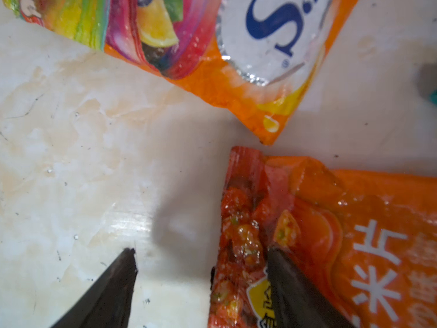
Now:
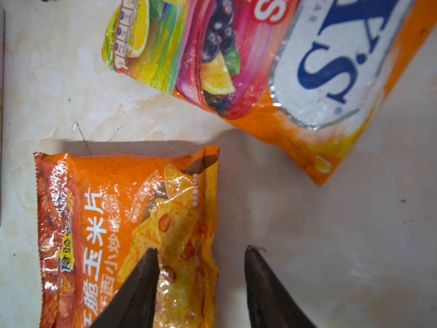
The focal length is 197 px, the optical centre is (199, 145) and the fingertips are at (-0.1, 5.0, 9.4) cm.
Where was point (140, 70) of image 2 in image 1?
[57, 17]
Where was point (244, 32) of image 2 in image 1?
out of view
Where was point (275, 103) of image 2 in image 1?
[223, 55]
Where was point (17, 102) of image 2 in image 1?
out of view
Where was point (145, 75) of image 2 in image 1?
[65, 23]
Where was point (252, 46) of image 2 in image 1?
out of view
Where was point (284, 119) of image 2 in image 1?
[233, 75]
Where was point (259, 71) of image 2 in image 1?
[204, 17]
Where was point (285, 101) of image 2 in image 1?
[233, 53]
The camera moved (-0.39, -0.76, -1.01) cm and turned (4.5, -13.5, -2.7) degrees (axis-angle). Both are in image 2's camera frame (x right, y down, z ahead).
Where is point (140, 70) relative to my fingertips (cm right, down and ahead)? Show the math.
In image 1: (57, 17)
Lens distortion: small
With the camera's turn undone = (57, 17) rotated by (-4.5, 13.5, 2.7) degrees = (127, 47)
Parallax in y = 47 - 70 = -23 px
Pixels from centre = 47 - 145 = -98 px
Depth = (focal length * move down - pixels from centre * move ahead) / parallax = (197 * (-0.76) - (-98) * (-1.01)) / (-23) = (-149.72 - 98.98) / (-23) = -248.7 / (-23) = 10.8 cm
Right of the camera: about -3.3 cm
Down from the camera: about -3.8 cm
Offset = (right, down, depth) - fingertips = (-3.3, -3.8, 10.8) - (-0.1, 5.0, 9.4) = (-3.2, -8.8, 1.4) cm
Between the fingers? no
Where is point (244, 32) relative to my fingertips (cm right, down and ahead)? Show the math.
In image 1: out of view, so can't triangulate
Depth: about 7.8 cm
Right of the camera: about 1.8 cm
Down from the camera: about -4.2 cm
Offset = (right, down, depth) - fingertips = (1.8, -4.2, 7.8) - (-0.1, 5.0, 9.4) = (1.9, -9.2, -1.6) cm
Between the fingers? no
